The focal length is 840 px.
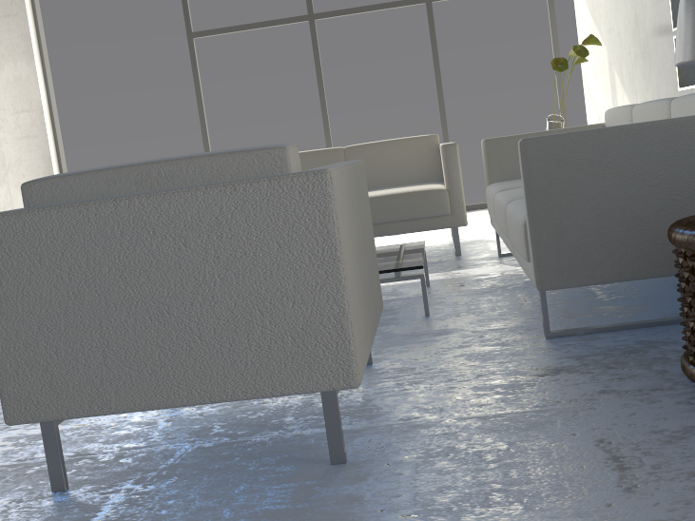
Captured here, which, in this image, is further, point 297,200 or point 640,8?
point 640,8

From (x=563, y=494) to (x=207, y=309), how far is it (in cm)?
75

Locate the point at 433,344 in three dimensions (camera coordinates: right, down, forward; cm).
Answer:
(26, 26, 260)

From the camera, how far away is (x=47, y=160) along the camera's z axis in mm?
7037

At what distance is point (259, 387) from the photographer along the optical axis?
1697 millimetres

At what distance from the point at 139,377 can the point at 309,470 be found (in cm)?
39

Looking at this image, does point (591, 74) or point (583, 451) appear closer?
point (583, 451)

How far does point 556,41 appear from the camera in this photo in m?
6.65

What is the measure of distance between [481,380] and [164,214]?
3.09 ft

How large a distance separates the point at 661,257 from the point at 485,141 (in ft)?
6.11

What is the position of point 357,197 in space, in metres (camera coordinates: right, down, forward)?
(0.03, -0.16, 2.08)

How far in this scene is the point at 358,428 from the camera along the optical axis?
1.92 metres

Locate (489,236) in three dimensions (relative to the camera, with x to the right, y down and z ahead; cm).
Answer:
(86, -15, 509)

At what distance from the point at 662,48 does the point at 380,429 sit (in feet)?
8.60

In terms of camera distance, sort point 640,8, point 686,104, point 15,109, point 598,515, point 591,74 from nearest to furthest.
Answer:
point 598,515, point 686,104, point 640,8, point 591,74, point 15,109

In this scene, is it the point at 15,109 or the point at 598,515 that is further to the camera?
the point at 15,109

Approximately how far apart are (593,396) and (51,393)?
3.85 ft

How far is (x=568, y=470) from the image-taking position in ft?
5.03

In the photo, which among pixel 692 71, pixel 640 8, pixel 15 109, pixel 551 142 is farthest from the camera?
pixel 15 109

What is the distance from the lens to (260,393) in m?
1.70

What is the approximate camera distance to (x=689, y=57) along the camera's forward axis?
5.85ft

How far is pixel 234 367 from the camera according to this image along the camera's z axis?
1697 mm

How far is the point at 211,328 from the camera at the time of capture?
5.55 ft
